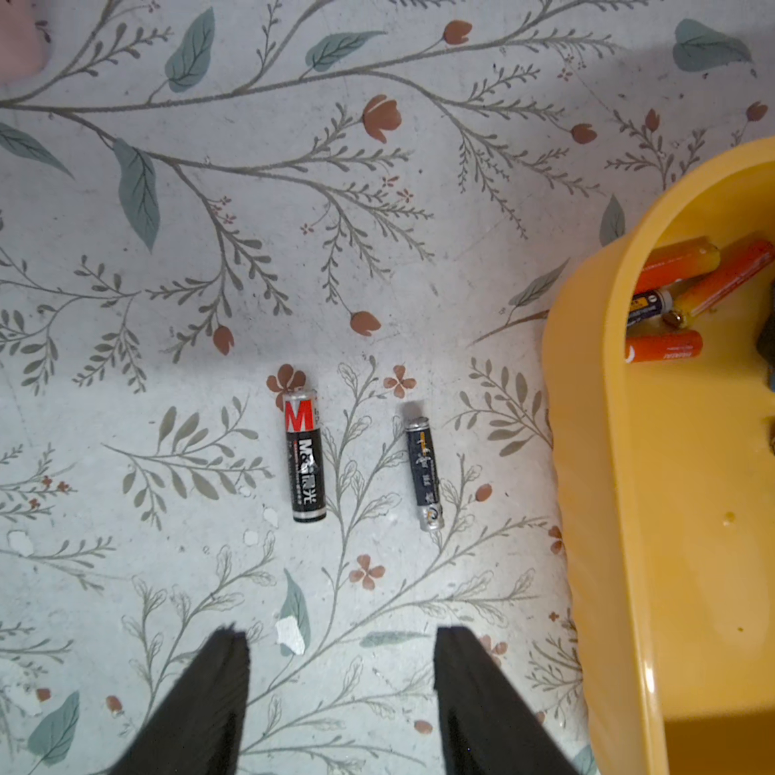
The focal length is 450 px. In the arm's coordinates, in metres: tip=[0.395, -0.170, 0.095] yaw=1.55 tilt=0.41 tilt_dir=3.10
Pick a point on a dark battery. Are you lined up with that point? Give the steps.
Dark battery: pixel (422, 473)
Spot straight below the gripper: (352, 511)
Error right in the image: about 0.028 m
Error up in the image: about 0.017 m
Image right, in the arm's axes = (cos(yaw), sin(yaw)) = (cos(1.55), sin(1.55)) = (0.021, 1.000)
Image up, in the arm's axes = (-sin(yaw), cos(yaw)) = (-1.000, 0.021)
Move = error right * image right + error up * image up = 0.028 * (0.021, 1.000) + 0.017 * (-1.000, 0.021) = (-0.016, 0.028) m
New position = tip + move = (0.395, -0.170) + (-0.016, 0.028) = (0.379, -0.142) m
Length of the move = sqrt((-0.016)^2 + 0.028^2) = 0.032 m
Lined up (within 0.02 m)? 0.032 >= 0.02, so no
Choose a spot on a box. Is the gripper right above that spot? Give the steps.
Box: pixel (618, 416)
Spot straight below the gripper: (352, 511)
Error right in the image: about 0.068 m
Error up in the image: about 0.044 m
Image right, in the arm's axes = (cos(yaw), sin(yaw)) = (cos(1.55), sin(1.55)) = (0.021, 1.000)
Image up, in the arm's axes = (-sin(yaw), cos(yaw)) = (-1.000, 0.021)
Move = error right * image right + error up * image up = 0.068 * (0.021, 1.000) + 0.044 * (-1.000, 0.021) = (-0.043, 0.069) m
New position = tip + move = (0.395, -0.170) + (-0.043, 0.069) = (0.352, -0.101) m
Length of the move = sqrt((-0.043)^2 + 0.069^2) = 0.081 m
Lined up (within 0.02 m)? 0.081 >= 0.02, so no
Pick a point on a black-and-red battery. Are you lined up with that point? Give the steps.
Black-and-red battery: pixel (304, 459)
Spot straight below the gripper: (352, 511)
Error right in the image: about -0.018 m
Error up in the image: about 0.024 m
Image right, in the arm's axes = (cos(yaw), sin(yaw)) = (cos(1.55), sin(1.55)) = (0.021, 1.000)
Image up, in the arm's axes = (-sin(yaw), cos(yaw)) = (-1.000, 0.021)
Move = error right * image right + error up * image up = -0.018 * (0.021, 1.000) + 0.024 * (-1.000, 0.021) = (-0.024, -0.017) m
New position = tip + move = (0.395, -0.170) + (-0.024, -0.017) = (0.371, -0.187) m
Length of the move = sqrt((-0.024)^2 + (-0.017)^2) = 0.029 m
Lined up (within 0.02 m)? 0.029 >= 0.02, so no
